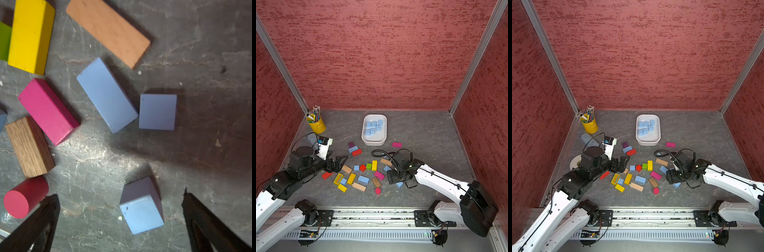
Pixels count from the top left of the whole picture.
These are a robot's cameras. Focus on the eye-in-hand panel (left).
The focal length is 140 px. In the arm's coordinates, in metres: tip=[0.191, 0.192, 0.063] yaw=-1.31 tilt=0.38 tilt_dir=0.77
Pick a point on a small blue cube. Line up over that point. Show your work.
Small blue cube: at (142, 209)
Going straight down, the gripper lands at: (130, 168)
Offset right in the picture ≈ 0.014 m
Offset up in the picture ≈ -0.020 m
Picture right, in the arm's axes = (cos(yaw), sin(yaw)) = (cos(-1.31), sin(-1.31)) = (0.258, -0.966)
Picture up, in the arm's axes = (-sin(yaw), cos(yaw)) = (0.966, 0.258)
Move = offset right × picture right + offset up × picture up = 0.014 × (0.258, -0.966) + (-0.020) × (0.966, 0.258) = (-0.016, -0.019) m
Target = tip + move = (0.191, 0.192) + (-0.016, -0.019) = (0.175, 0.173) m
Distance to move = √((-0.016)² + (-0.019)²) = 0.025 m
Lined up already (within 0.02 m)? 0.025 ≥ 0.02, so no
